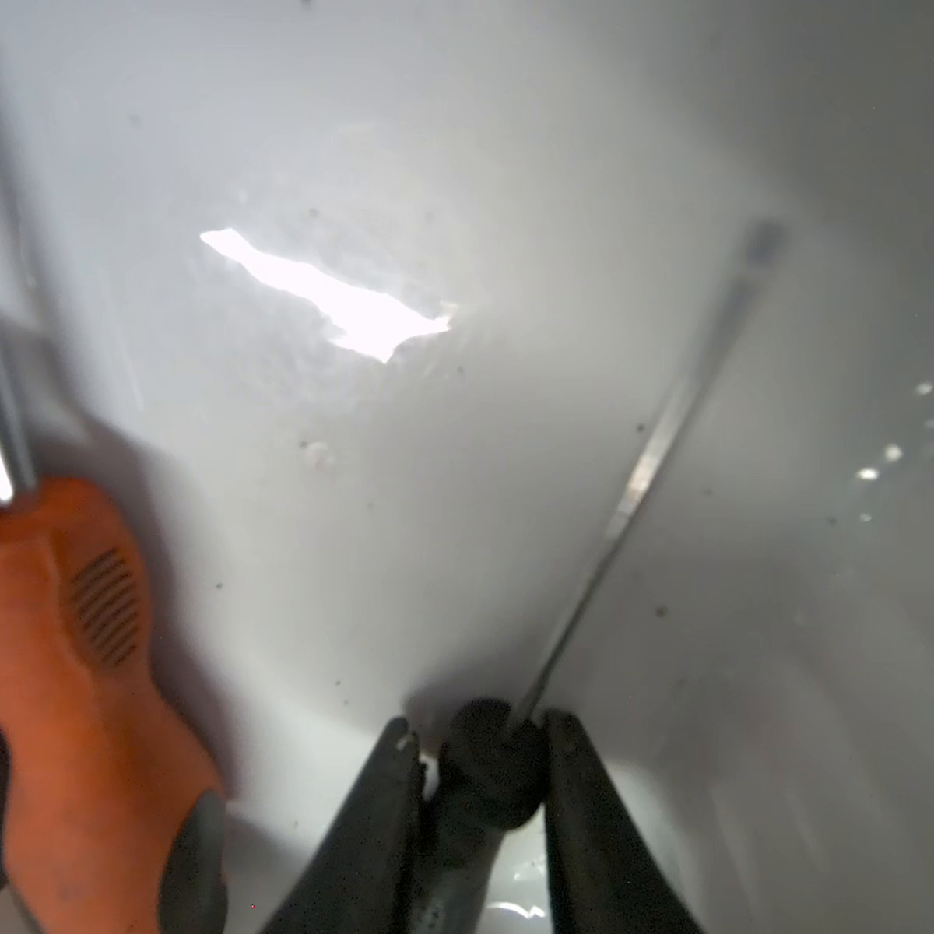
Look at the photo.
**Question:** For the next grasp on the screwdriver at (34, 556), shift left or shift right?
**Answer:** left

